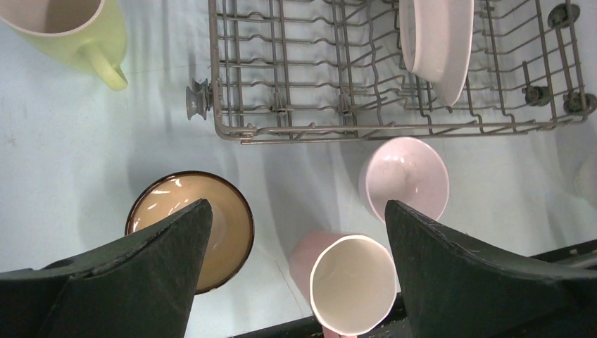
(1) To turn away from the pale yellow-green mug, should the wrist camera pan right or left?
Solution: Right
(2) Which direction, right or left, do you sweep the pale yellow-green mug to get it closer to the gripper, as the camera sees it?
Solution: Right
